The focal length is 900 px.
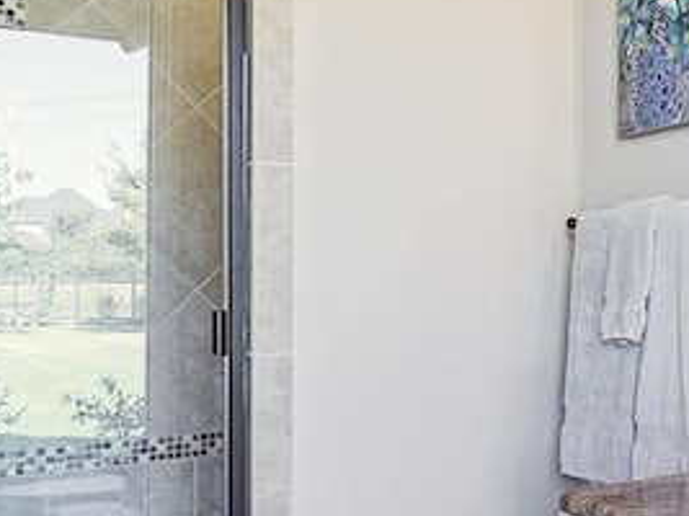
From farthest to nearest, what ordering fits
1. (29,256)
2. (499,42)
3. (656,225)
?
(29,256)
(499,42)
(656,225)

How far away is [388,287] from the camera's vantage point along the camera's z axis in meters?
1.97

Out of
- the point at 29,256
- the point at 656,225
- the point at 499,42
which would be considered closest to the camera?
the point at 656,225

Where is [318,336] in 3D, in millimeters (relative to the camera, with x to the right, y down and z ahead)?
(-44, 163, 1907)

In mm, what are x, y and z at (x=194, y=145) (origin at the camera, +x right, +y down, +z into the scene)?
(-437, -344, 2889)

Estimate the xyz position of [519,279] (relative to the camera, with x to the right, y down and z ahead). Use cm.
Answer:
(42, 5, 211)

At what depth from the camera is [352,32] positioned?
1.94m

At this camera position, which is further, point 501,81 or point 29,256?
point 29,256

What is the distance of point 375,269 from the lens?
1.96 meters

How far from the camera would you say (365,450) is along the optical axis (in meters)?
1.95

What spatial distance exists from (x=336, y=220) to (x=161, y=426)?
1.24m

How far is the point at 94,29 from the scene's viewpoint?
2.81 m

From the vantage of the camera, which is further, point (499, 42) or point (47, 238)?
point (47, 238)

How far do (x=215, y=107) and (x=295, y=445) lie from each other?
1355mm

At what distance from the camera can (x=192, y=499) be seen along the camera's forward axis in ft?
9.52

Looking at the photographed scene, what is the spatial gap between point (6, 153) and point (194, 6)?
696mm

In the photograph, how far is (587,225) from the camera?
6.53ft

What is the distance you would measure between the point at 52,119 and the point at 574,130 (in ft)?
4.94

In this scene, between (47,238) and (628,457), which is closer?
(628,457)

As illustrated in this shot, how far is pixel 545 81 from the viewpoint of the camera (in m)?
2.13

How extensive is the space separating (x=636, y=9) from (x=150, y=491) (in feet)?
6.52

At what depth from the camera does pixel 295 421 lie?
189 cm

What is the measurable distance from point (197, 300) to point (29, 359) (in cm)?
48
